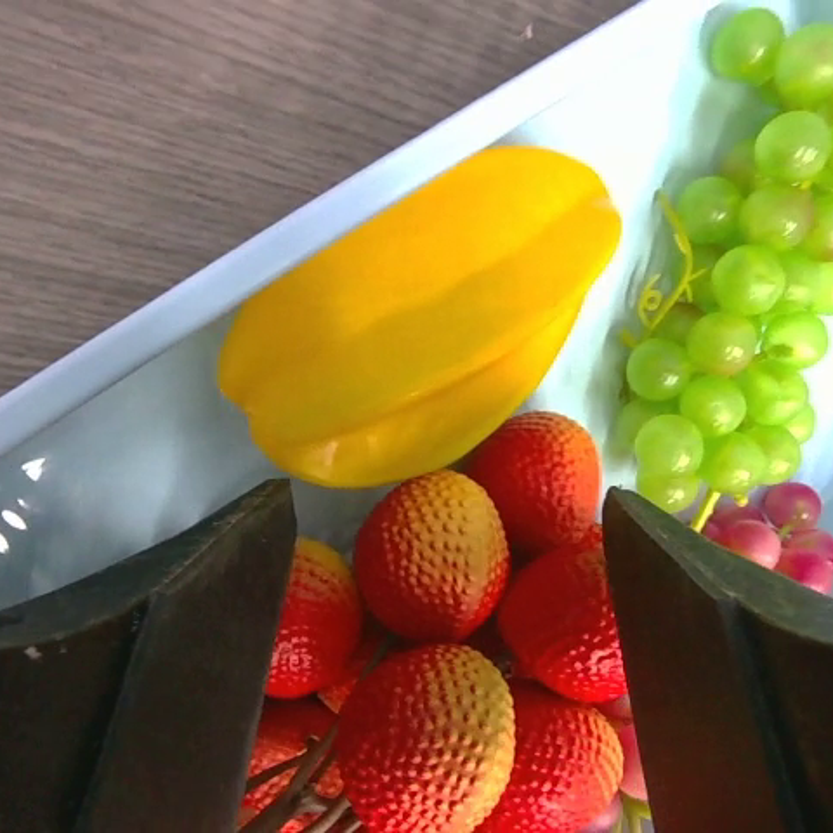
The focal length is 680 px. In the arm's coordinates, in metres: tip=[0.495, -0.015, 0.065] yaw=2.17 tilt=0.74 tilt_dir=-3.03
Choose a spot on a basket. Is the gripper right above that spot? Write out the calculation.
Basket: at (118, 446)
Going straight down, the gripper lands at: (438, 489)
Error right in the image ≈ -0.066 m
Error up in the image ≈ 0.006 m
Image right, in the arm's axes = (cos(yaw), sin(yaw)) = (cos(2.17), sin(2.17)) = (-0.564, 0.826)
Image up, in the arm's axes = (-sin(yaw), cos(yaw)) = (-0.826, -0.564)
Move = error right × image right + error up × image up = -0.066 × (-0.564, 0.826) + 0.006 × (-0.826, -0.564) = (0.032, -0.058) m
Target = tip + move = (0.495, -0.015) + (0.032, -0.058) = (0.527, -0.073) m
Length of the move = √(0.032² + (-0.058)²) = 0.066 m
Lined up (within 0.02 m)? 0.066 ≥ 0.02, so no
